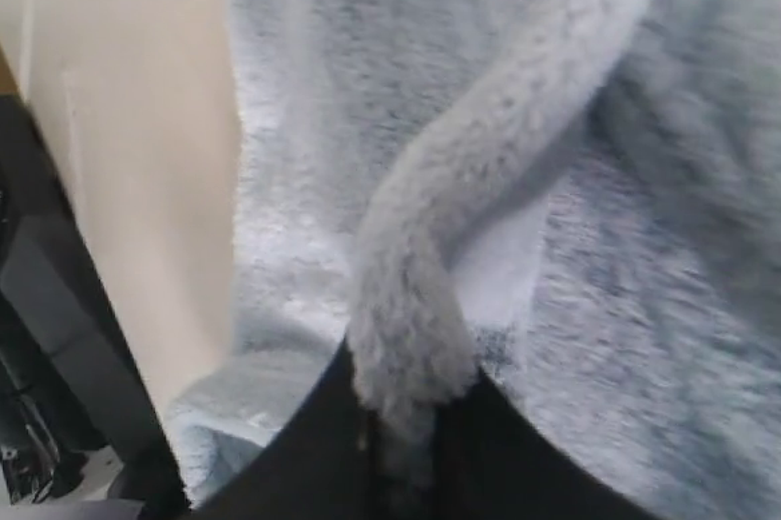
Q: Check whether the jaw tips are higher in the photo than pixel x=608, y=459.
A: Yes
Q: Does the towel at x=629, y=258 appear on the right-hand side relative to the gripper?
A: Yes
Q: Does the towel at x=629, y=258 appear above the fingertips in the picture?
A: Yes
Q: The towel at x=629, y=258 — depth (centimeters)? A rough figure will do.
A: 13 cm
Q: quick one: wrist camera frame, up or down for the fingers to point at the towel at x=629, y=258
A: Up
